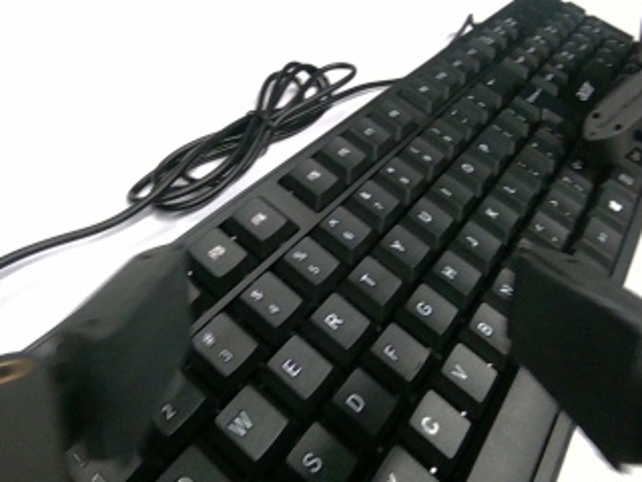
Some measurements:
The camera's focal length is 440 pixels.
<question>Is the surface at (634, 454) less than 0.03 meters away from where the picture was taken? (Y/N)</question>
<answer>N</answer>
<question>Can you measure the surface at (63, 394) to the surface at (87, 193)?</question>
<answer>0.119 meters</answer>
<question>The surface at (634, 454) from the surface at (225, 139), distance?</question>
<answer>0.164 meters</answer>
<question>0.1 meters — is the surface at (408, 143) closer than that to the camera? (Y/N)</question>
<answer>N</answer>
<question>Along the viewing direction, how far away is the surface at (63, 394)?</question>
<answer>0.061 meters</answer>
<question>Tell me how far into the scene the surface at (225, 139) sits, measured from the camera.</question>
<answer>0.183 meters</answer>
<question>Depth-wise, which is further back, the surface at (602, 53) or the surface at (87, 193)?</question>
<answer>the surface at (602, 53)</answer>
